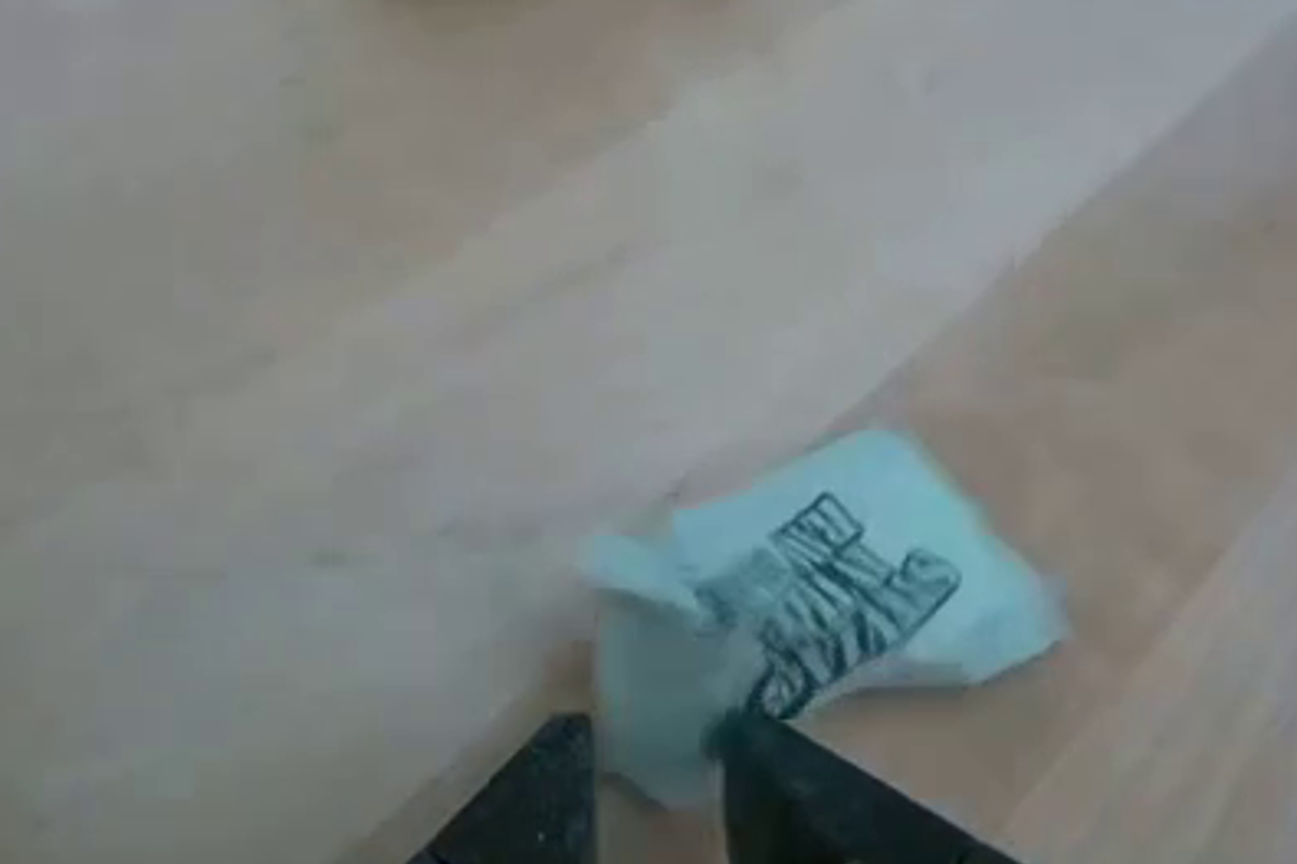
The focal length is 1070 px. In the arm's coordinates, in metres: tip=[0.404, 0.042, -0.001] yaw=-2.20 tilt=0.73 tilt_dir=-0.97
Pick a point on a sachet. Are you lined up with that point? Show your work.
Sachet: pixel (825, 609)
Spot straight below the gripper: (648, 744)
Error right in the picture ≈ 0.019 m
Error up in the picture ≈ 0.014 m
Picture right, in the arm's axes = (cos(yaw), sin(yaw)) = (cos(-2.20), sin(-2.20)) = (-0.589, -0.808)
Picture up, in the arm's axes = (-sin(yaw), cos(yaw)) = (0.808, -0.589)
Move = error right * picture right + error up * picture up = 0.019 * (-0.589, -0.808) + 0.014 * (0.808, -0.589) = (0.000, -0.024) m
Target = tip + move = (0.404, 0.042) + (0.000, -0.024) = (0.404, 0.018) m
Length of the move = sqrt(0.000^2 + (-0.024)^2) = 0.024 m
Lined up (within 0.02 m)? 0.024 >= 0.02, so no
